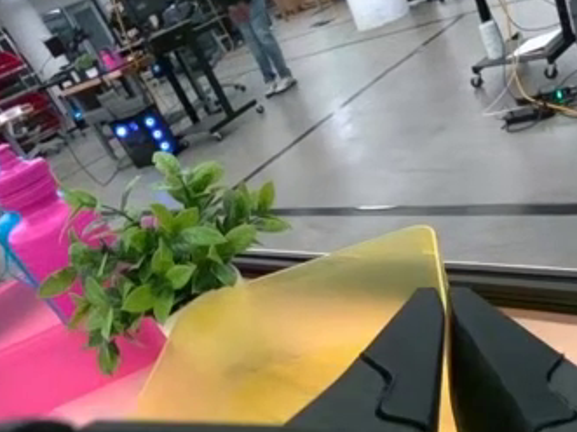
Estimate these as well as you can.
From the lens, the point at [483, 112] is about 3.21m away.
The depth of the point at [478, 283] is 0.37m.
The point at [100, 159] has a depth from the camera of 6.17m.
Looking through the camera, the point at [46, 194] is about 0.51m away.
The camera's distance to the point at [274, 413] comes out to 0.36m.
